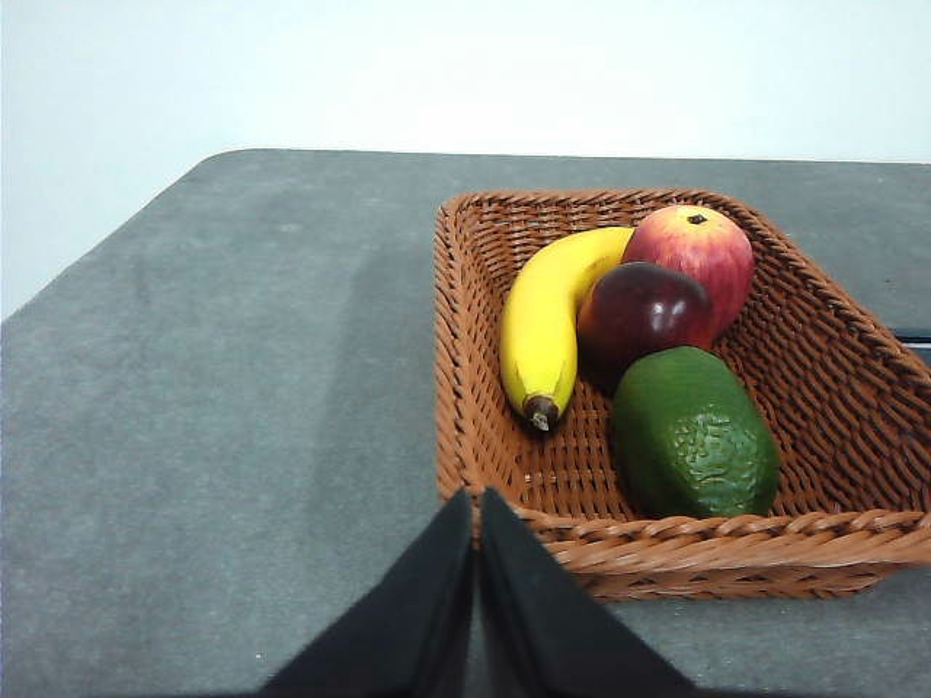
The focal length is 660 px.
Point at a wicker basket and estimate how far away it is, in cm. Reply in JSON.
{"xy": [841, 393], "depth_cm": 28.8}
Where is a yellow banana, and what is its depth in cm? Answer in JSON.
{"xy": [538, 348], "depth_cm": 29.8}
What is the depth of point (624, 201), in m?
0.43
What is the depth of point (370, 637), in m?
0.08
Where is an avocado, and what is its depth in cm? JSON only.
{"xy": [696, 454], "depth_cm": 23.9}
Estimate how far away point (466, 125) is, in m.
0.70
